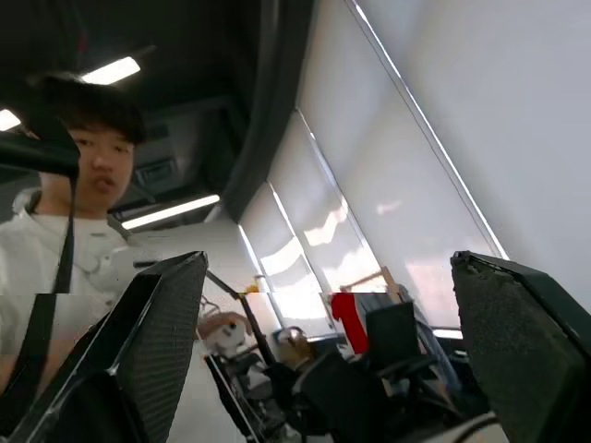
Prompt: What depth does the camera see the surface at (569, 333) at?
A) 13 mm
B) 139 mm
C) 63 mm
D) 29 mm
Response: C

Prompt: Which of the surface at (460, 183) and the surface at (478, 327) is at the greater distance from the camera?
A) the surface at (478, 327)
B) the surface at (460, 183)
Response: B

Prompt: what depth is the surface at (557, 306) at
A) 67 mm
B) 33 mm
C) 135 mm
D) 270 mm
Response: A

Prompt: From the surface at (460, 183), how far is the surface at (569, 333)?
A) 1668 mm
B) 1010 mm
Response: A

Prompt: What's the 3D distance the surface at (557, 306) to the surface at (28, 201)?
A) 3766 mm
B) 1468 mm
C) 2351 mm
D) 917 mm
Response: D

